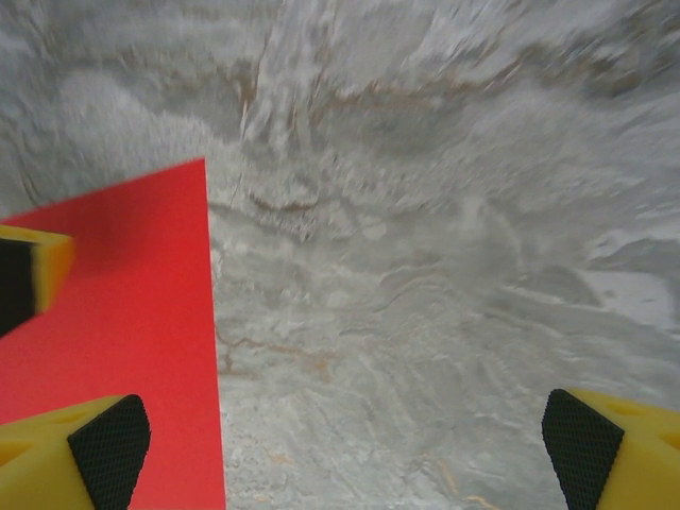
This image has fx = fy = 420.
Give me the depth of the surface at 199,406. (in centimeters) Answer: Roughly 21.7cm from the viewpoint.
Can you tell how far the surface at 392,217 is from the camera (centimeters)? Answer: Maybe 19.9cm.
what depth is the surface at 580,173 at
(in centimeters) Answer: The surface at 580,173 sits about 17.5cm away.
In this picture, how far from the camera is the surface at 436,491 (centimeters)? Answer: I'd say 17.3cm.
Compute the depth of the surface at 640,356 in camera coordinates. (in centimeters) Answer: Approximately 15.8cm.
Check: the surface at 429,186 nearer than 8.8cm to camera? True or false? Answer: false
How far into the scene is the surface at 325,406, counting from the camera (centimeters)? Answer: Around 19.5cm.
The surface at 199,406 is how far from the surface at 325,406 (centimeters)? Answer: 7.1cm or so.
